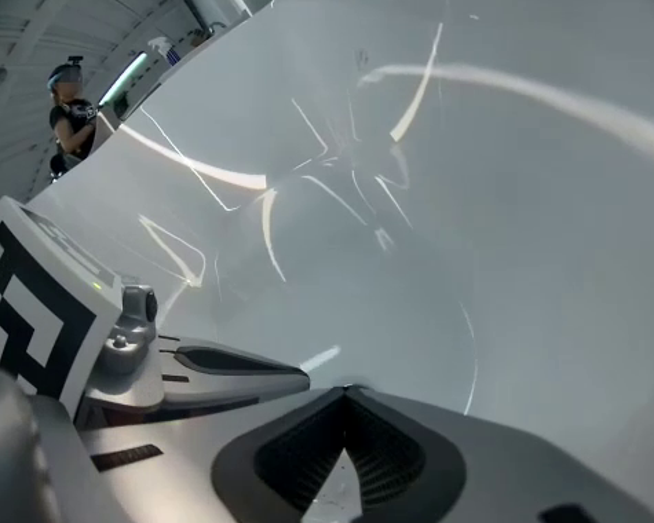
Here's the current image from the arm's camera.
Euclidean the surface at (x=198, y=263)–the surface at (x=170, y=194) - 27.7 centimeters
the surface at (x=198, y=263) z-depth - 51.0 centimeters
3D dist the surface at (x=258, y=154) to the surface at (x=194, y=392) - 72.0 centimeters
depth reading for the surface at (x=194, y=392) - 7.6 centimeters
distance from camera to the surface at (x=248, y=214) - 59.7 centimeters
